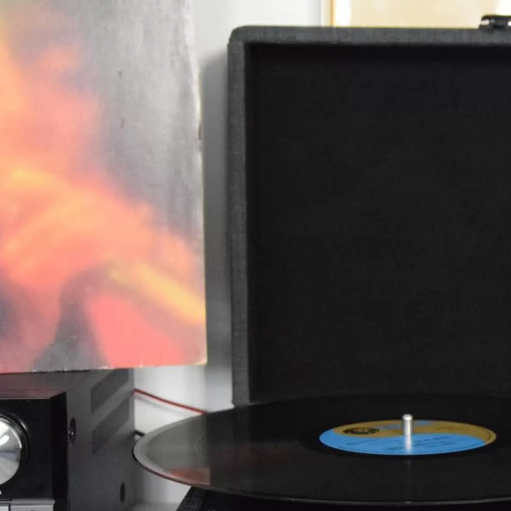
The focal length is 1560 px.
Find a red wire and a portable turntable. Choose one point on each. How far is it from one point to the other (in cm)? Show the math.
Red wire: pixel (170, 401), depth ≈ 104.8 cm
Portable turntable: pixel (503, 360), depth ≈ 100.6 cm
Offset in the image plane ≈ 22.3 cm
Depth offset = 104.8 − 100.6 = 4.2 cm
Distance = √(offset in the image plane² + depth offset²) = √(22.3² + 4.2²) = 22.7 cm
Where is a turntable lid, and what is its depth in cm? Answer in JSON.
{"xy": [490, 212], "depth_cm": 99.8}
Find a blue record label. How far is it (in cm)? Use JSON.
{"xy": [399, 446], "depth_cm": 85.9}
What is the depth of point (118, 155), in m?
0.934
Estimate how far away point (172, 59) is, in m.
0.944
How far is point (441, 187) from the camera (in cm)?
99.4
